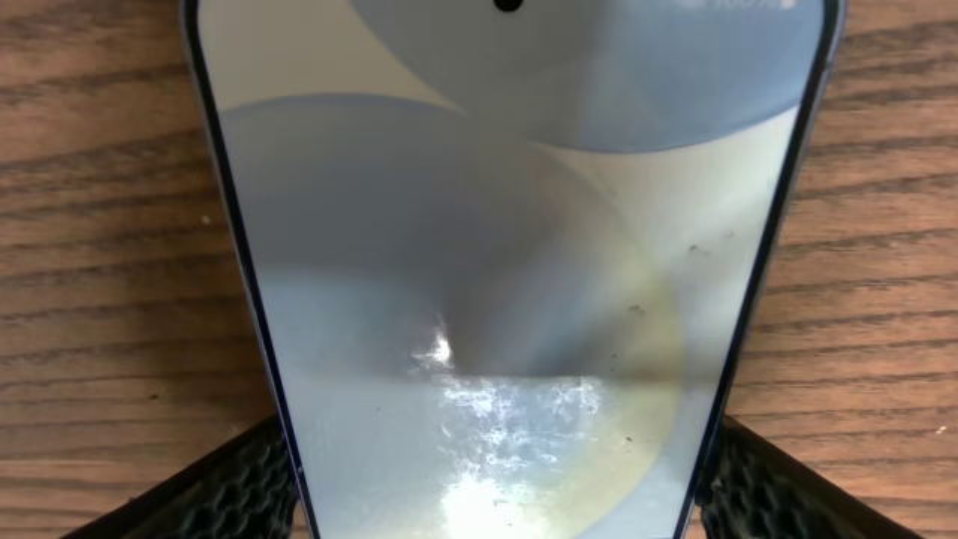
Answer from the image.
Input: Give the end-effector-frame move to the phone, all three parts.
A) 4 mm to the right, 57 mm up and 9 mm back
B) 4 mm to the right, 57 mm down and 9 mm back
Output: A)
